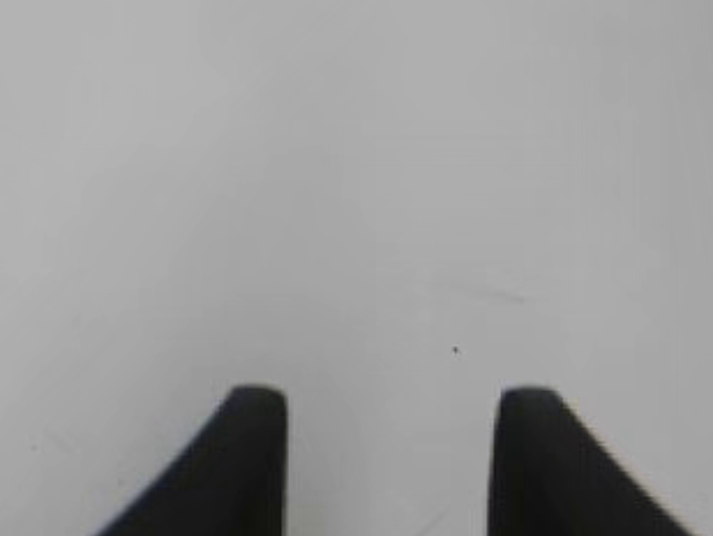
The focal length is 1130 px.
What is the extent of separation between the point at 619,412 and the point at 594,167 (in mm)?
114

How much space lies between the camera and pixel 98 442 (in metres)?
0.384

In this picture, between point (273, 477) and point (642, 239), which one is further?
point (642, 239)

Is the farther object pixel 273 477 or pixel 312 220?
pixel 312 220

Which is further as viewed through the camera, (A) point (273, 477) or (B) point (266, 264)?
(B) point (266, 264)

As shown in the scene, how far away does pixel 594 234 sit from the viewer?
44.5cm

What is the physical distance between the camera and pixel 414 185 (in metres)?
0.456

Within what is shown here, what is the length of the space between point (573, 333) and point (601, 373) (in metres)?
0.018

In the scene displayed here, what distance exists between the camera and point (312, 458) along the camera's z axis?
38.4 cm

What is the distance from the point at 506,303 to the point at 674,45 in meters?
0.171

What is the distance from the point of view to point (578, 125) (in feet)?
1.575

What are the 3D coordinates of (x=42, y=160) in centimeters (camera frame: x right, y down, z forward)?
(-12.5, -4.3, 45.4)

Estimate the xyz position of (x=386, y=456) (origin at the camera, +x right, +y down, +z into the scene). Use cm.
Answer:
(1.0, 6.3, 38.5)

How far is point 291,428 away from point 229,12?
0.212 meters

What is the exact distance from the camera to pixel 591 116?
0.483 m

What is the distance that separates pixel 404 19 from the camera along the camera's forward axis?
0.515 metres

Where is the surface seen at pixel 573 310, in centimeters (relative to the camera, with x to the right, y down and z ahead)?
(8.1, 1.6, 42.4)

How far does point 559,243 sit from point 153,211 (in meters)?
0.159

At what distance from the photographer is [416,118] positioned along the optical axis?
47.8cm

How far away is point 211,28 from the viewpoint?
1.653ft

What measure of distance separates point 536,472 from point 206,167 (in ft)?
1.216
